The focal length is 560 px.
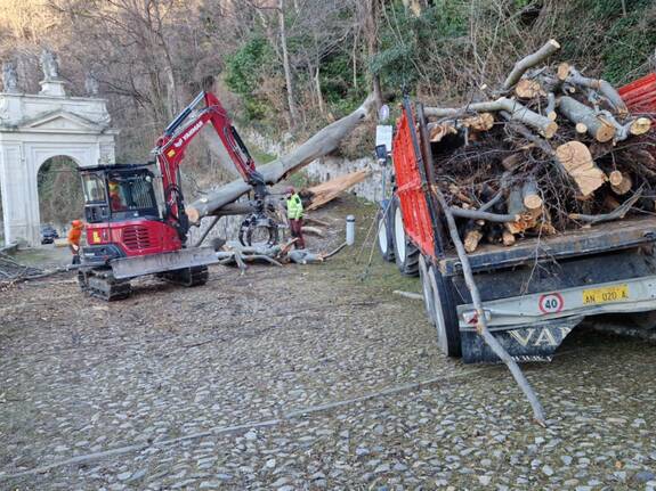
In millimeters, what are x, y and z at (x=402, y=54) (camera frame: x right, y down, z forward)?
(2203, -5692, 16732)

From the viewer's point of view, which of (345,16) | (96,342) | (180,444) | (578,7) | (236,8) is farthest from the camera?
(236,8)

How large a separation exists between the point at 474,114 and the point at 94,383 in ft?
15.0

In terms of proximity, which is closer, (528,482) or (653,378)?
(528,482)

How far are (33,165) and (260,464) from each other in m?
29.5

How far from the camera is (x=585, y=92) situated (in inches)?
216

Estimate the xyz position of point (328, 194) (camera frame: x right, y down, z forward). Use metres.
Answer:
(0.00, -1.62, 17.73)

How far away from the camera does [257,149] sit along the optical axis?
2960cm

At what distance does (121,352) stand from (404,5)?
1513cm

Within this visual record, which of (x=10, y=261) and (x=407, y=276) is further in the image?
(x=10, y=261)

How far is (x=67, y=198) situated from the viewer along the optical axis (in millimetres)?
36768

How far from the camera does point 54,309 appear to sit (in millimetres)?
9974

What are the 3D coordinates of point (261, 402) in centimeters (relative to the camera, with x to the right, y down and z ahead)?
(-55, 132, 472)

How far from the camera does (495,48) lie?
46.1 feet

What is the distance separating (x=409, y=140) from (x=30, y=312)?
751cm

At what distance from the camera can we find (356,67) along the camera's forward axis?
73.9 ft

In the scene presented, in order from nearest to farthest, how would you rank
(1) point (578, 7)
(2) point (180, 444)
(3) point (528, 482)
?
1. (3) point (528, 482)
2. (2) point (180, 444)
3. (1) point (578, 7)

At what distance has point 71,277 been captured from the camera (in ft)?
49.6

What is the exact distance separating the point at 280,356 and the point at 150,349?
5.94 ft

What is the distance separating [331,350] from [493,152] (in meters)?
2.62

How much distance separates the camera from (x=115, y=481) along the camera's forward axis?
11.7ft

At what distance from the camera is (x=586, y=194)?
4576mm

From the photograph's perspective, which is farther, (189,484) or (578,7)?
(578,7)
